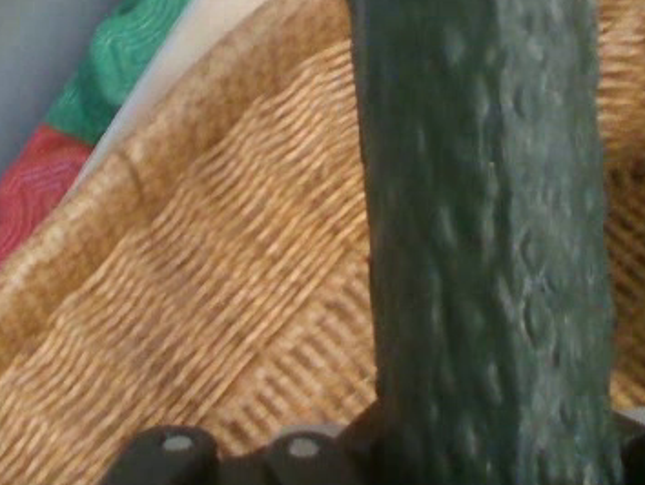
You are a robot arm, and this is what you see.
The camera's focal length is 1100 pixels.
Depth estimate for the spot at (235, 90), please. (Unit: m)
0.273 metres.
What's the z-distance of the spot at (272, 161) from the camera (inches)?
11.6 inches.
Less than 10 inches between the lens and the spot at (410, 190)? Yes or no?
Yes.
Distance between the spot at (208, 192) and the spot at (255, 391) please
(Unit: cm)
6.0 centimetres.
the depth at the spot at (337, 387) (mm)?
311 millimetres.
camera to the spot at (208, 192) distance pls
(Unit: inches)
11.3 inches.
